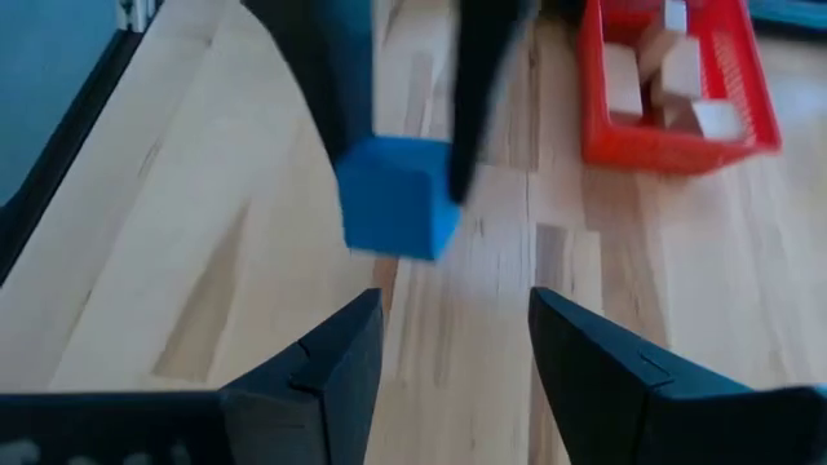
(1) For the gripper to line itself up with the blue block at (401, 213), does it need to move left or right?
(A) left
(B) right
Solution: (A) left
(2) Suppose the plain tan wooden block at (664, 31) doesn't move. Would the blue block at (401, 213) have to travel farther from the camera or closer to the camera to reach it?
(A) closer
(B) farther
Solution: (B) farther
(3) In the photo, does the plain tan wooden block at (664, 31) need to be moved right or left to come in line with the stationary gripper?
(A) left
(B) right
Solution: (A) left
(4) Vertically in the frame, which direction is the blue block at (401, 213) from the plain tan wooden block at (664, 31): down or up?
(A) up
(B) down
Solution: (B) down
